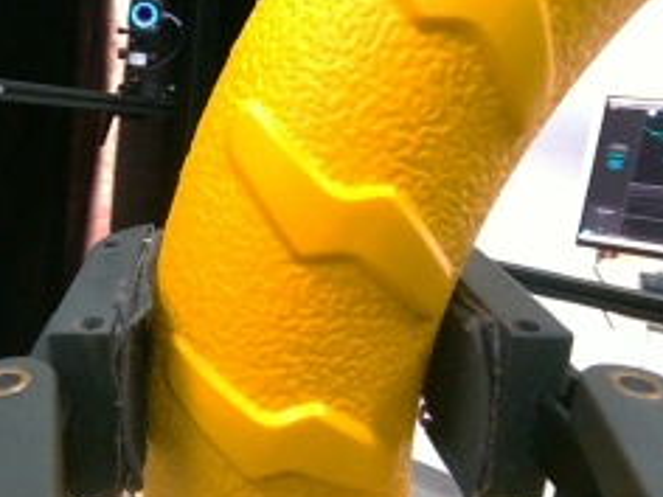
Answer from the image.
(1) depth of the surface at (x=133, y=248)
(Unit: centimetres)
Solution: Roughly 9.1 centimetres.
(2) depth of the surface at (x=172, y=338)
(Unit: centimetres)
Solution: Roughly 7.7 centimetres.
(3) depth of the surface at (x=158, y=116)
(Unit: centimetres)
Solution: Roughly 140.0 centimetres.
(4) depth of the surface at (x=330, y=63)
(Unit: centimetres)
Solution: Roughly 6.5 centimetres.
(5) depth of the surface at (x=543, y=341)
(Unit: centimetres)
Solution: Roughly 7.7 centimetres.
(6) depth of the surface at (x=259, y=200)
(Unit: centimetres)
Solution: Roughly 6.9 centimetres.
